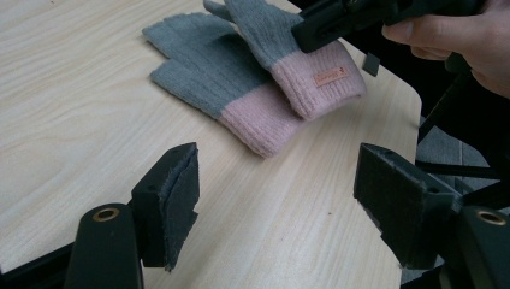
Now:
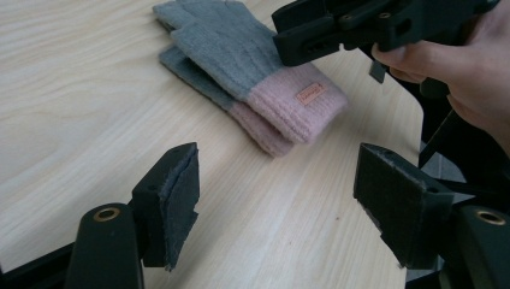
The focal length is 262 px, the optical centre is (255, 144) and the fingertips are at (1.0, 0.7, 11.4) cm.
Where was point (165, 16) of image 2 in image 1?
[154, 37]
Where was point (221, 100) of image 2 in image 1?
[211, 110]
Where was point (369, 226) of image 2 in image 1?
[363, 220]
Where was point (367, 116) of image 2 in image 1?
[362, 107]
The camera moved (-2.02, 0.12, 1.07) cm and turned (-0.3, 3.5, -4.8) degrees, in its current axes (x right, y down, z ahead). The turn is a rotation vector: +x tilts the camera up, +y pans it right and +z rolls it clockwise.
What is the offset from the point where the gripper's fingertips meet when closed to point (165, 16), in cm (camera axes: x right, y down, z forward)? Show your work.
Match in image 1: (154, 37)
Lens distortion: small
With the camera's turn undone = (154, 37) rotated by (0.3, -3.5, 4.8) degrees = (145, 24)
Shift in x = 145 - 165 = -20 px
Pixels from centre = 145 - 255 = -110 px
Depth = (focal length · move right - pixels from centre · move ahead) / shift = (262 · (-2.02) - (-110) · 1.07) / (-20) = (-529.24 - (-117.7)) / (-20) = -411.54 / (-20) = 20.6 cm
Right of the camera = (x - centre x) · depth / focal length = (165 - 255) · 20.6 / 262 = -7.1 cm
Down from the camera = (y - centre y) · depth / focal length = (16 - 144) · 20.6 / 262 = -10.1 cm
From the fingertips = (right, down, depth) - fingertips = (-7.1, -10.1, 20.6) - (1.0, 0.7, 11.4) = (-8.1, -10.8, 9.2) cm
Between the fingers? no
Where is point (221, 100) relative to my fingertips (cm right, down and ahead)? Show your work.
Match in image 1: (211, 110)
Lens distortion: small
With the camera's turn undone = (211, 110) rotated by (0.3, -3.5, 4.8) degrees = (197, 104)
Shift in x = 197 - 221 = -24 px
Pixels from centre = 197 - 255 = -58 px
Depth = (focal length · move right - pixels from centre · move ahead) / shift = (262 · (-2.02) - (-58) · 1.07) / (-24) = (-529.24 - (-62.06)) / (-24) = -467.18 / (-24) = 19.5 cm
Right of the camera = (x - centre x) · depth / focal length = (221 - 255) · 19.5 / 262 = -2.5 cm
Down from the camera = (y - centre y) · depth / focal length = (100 - 144) · 19.5 / 262 = -3.3 cm
From the fingertips = (right, down, depth) - fingertips = (-2.5, -3.3, 19.5) - (1.0, 0.7, 11.4) = (-3.5, -4.0, 8.1) cm
Between the fingers? no
